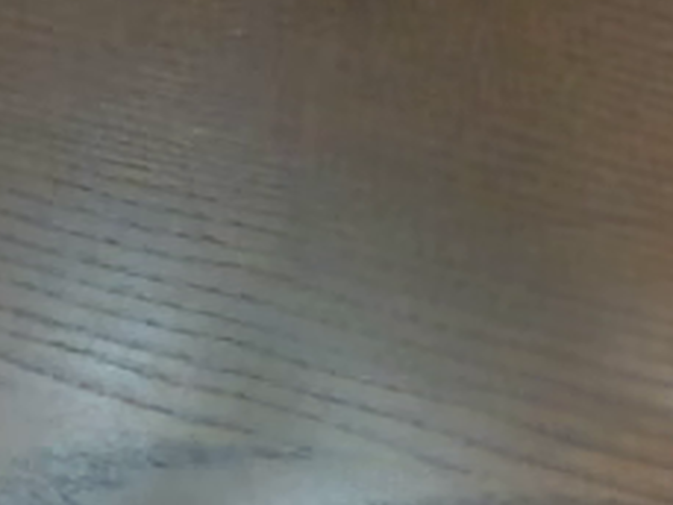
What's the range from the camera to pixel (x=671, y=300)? Depth: 27.0 cm.
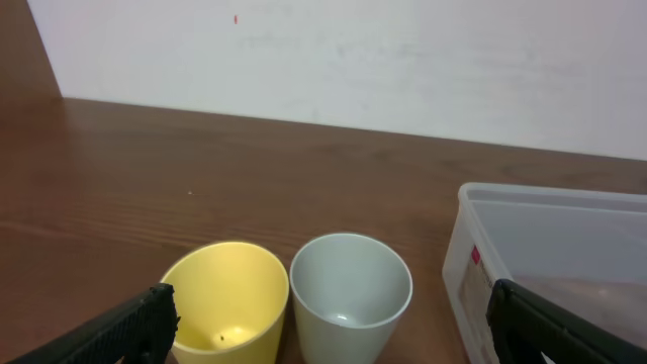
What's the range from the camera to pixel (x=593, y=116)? Depth: 55.1 cm.
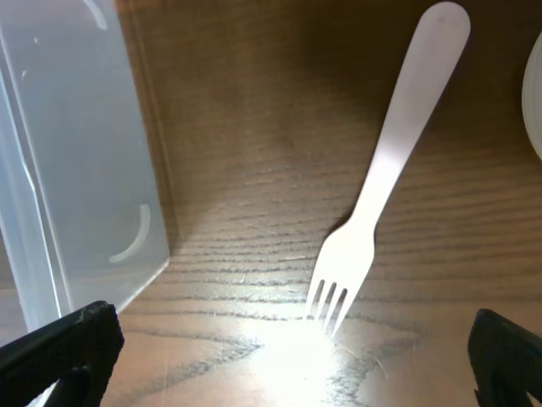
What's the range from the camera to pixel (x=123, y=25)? Depth: 18.5 cm.
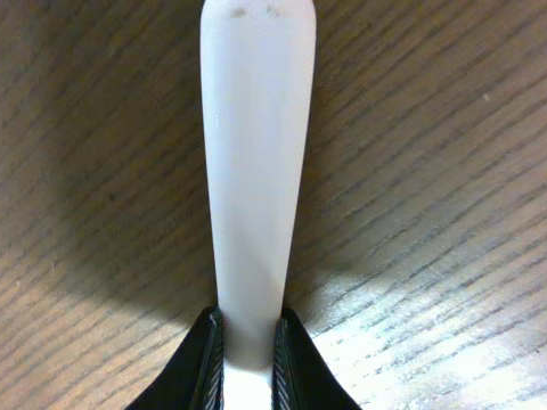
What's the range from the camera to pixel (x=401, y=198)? Depth: 8.6 cm.
